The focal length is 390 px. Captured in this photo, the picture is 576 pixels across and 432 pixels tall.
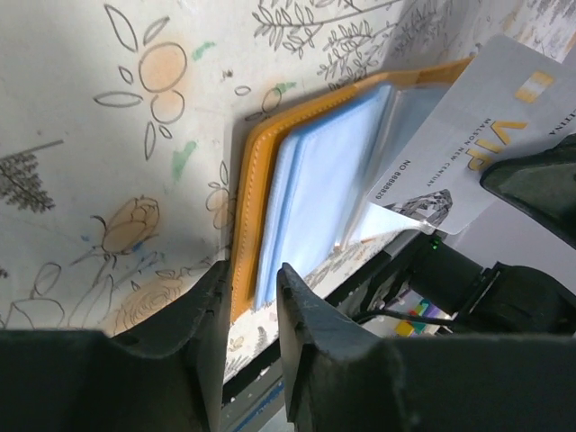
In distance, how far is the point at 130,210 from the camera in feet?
0.335

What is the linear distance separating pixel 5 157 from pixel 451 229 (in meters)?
0.192

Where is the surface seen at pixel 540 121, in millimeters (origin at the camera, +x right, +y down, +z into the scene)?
(100, -37, 161)

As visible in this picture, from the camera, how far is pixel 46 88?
0.070 meters

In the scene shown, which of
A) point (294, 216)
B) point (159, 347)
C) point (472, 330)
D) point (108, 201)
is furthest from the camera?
point (472, 330)

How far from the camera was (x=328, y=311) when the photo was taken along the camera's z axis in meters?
0.095

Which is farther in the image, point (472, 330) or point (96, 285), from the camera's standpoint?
point (472, 330)

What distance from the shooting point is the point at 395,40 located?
16.3 centimetres

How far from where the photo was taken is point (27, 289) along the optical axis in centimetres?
9.0

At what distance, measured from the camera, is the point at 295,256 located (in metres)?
0.181

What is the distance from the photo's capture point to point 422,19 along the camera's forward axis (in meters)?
0.171

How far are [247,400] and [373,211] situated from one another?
17.5 centimetres

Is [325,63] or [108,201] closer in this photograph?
[108,201]

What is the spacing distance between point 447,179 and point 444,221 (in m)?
0.026

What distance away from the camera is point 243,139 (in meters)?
0.123

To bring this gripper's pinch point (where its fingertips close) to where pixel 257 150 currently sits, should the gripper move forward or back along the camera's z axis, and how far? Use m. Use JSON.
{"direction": "back", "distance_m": 0.028}

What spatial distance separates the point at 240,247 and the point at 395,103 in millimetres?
91

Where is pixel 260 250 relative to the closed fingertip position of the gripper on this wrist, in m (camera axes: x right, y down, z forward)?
(0.003, -0.006, 0.010)

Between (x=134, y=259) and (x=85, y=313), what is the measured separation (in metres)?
0.021

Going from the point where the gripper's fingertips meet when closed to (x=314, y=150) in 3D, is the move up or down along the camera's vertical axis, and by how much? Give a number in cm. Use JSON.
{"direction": "up", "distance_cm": 4.3}

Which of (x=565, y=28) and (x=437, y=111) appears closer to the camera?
(x=437, y=111)

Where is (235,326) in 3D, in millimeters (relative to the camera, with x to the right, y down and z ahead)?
(-27, 56, 195)

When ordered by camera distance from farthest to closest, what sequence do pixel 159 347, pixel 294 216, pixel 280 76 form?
pixel 294 216, pixel 280 76, pixel 159 347

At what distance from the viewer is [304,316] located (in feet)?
0.296

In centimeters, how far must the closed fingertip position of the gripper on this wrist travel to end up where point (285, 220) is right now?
2.3

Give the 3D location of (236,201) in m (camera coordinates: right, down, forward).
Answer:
(-0.019, -0.005, 0.138)

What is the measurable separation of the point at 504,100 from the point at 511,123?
0.012 m
